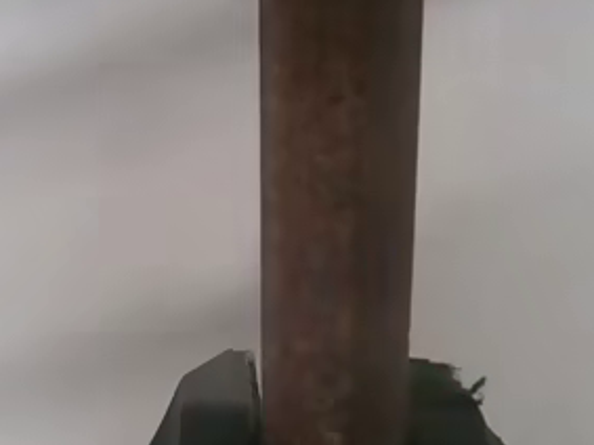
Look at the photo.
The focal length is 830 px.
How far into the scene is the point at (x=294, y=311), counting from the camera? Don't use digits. seven centimetres
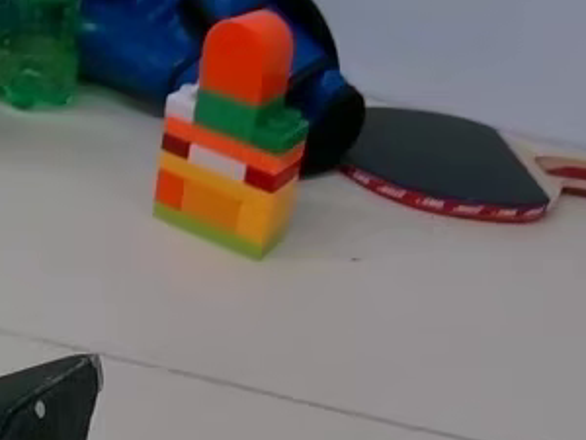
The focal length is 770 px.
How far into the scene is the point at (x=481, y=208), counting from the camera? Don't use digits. forty-nine centimetres
